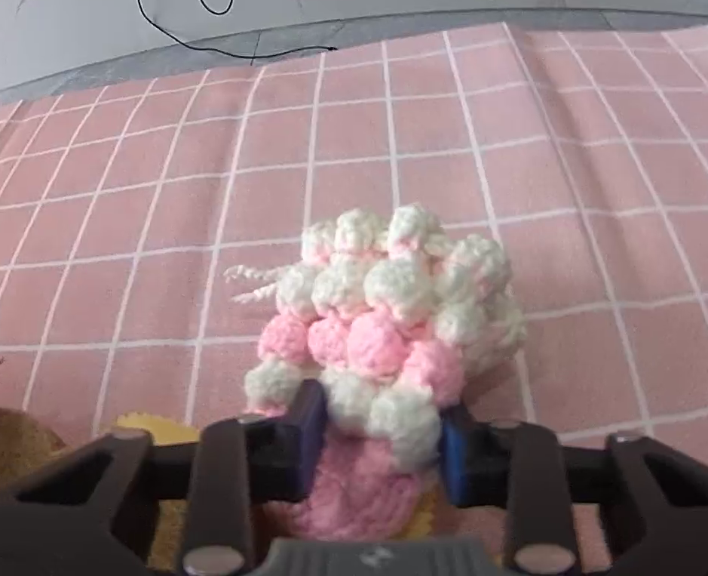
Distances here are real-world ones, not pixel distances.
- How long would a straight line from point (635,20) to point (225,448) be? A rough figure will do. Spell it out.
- One hundred thirty-four centimetres
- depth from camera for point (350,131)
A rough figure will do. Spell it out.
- Twenty-seven centimetres
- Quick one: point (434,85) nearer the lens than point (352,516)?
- No
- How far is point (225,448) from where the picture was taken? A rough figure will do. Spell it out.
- Nine centimetres
